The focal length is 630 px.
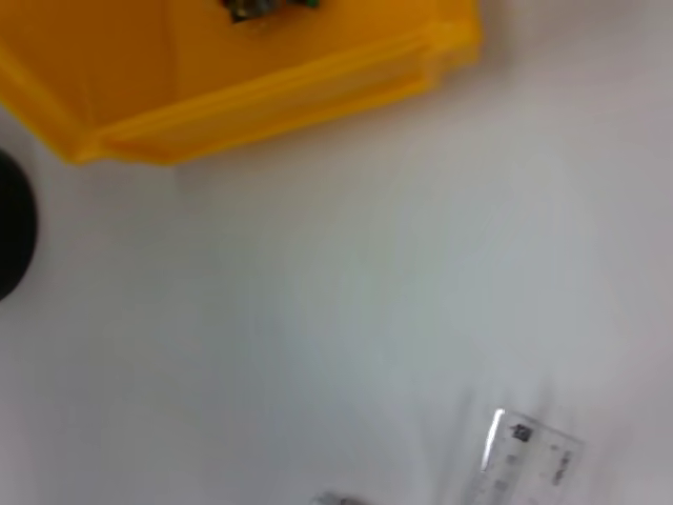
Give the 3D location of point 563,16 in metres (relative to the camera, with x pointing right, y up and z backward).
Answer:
(0.077, 0.084, -0.227)

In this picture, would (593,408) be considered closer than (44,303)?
Yes

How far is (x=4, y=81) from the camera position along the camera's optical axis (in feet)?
0.623

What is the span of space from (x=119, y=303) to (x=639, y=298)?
209 millimetres

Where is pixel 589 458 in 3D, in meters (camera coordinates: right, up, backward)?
(0.084, -0.070, -0.220)

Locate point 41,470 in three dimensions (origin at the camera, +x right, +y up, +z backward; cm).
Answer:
(-13.8, -9.9, -29.3)

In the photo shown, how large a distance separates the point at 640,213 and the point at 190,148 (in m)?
0.161

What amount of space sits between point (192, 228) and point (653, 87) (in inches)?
7.20

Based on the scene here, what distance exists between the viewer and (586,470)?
22.0 centimetres

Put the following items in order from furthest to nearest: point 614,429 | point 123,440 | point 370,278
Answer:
point 123,440 > point 370,278 > point 614,429

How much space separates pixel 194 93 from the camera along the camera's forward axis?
0.876 ft

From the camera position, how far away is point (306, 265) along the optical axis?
0.255m

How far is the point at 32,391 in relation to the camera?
296 millimetres

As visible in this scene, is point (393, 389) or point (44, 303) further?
point (44, 303)

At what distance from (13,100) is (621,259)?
0.202m

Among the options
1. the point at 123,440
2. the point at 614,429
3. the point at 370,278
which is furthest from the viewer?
the point at 123,440

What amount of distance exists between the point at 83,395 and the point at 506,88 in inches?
8.69

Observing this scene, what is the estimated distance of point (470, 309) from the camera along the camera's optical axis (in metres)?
0.234

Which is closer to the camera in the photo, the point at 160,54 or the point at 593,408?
the point at 593,408

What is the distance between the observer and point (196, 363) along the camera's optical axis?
26.9 cm

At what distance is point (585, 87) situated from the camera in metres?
0.224

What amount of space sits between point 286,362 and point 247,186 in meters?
0.074

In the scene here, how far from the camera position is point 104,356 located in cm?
28.4
